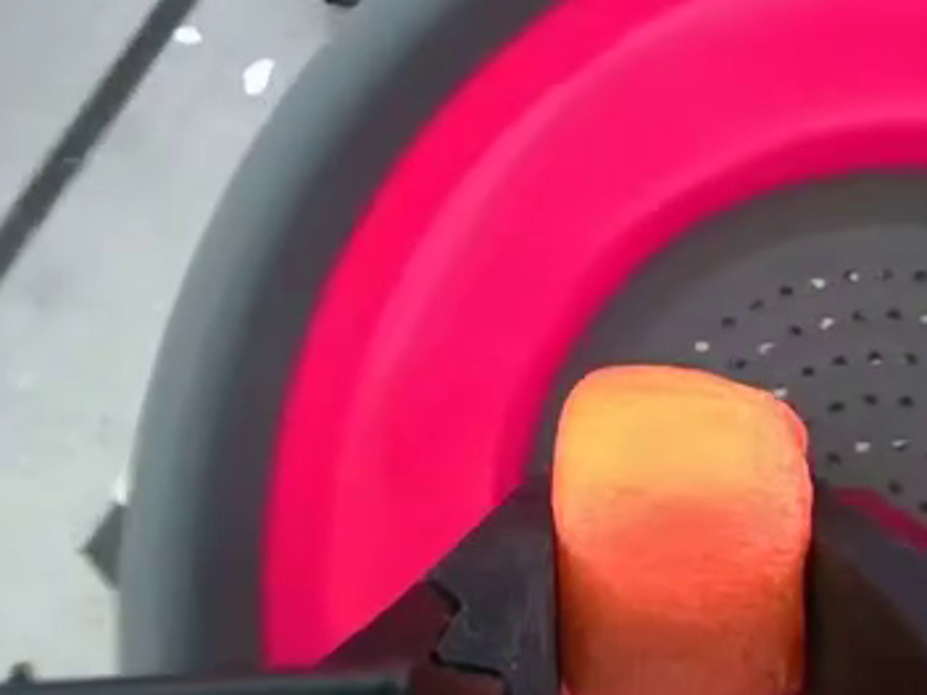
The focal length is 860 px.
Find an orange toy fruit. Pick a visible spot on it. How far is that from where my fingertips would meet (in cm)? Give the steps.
Where the fingertips would meet: at (670, 505), depth ≈ 11.0 cm
Orange toy fruit: at (680, 496), depth ≈ 8.5 cm
Ahead = object depth - fingertip depth = 8.5 - 11.0 = -2.5 cm
Right of the fingertips ≈ -0.1 cm
Down from the fingertips ≈ -0.5 cm
Straight-line distance = √(ahead² + right² + down²) = √((-2.5)² + (-0.1)² + (-0.5)²) = 2.6 cm
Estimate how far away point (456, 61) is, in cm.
11.6
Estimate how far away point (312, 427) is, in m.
0.12
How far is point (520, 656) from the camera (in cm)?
6.3
